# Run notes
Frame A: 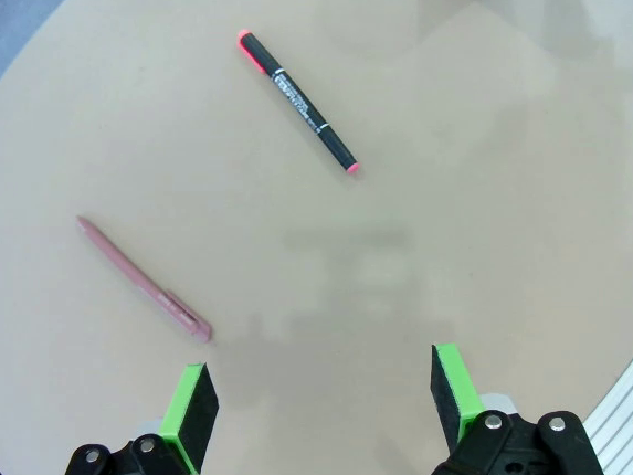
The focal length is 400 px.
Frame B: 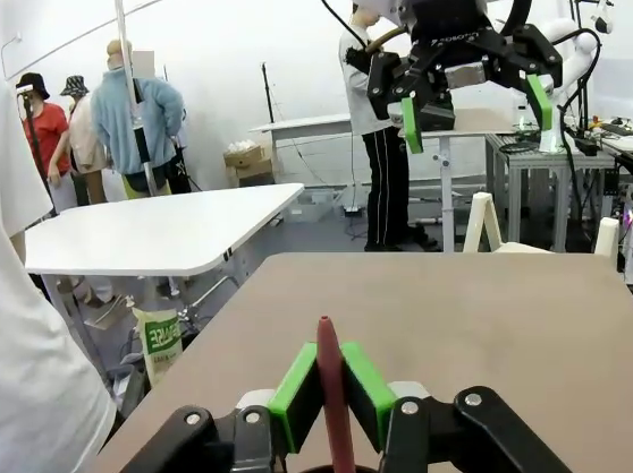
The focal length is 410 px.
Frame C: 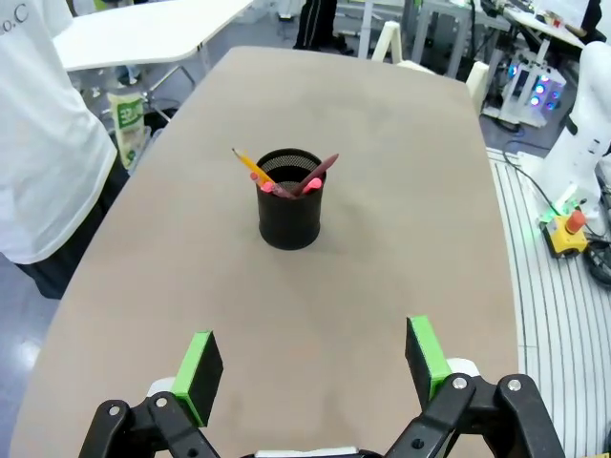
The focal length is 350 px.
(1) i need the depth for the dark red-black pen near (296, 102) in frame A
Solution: 26.3 cm
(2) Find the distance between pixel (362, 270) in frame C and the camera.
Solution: 43.4 cm
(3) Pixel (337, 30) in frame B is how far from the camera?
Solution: 365.1 cm
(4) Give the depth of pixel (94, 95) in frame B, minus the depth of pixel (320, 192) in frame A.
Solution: 192.9 cm
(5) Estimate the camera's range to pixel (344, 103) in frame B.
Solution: 393.8 cm
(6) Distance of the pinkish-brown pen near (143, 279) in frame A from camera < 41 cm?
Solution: yes
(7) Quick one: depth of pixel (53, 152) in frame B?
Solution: 232.5 cm
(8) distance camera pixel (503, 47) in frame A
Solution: 26.2 cm
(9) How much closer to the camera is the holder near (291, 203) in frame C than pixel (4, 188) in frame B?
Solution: 10.2 cm
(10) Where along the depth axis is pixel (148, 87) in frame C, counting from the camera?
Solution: 221.1 cm
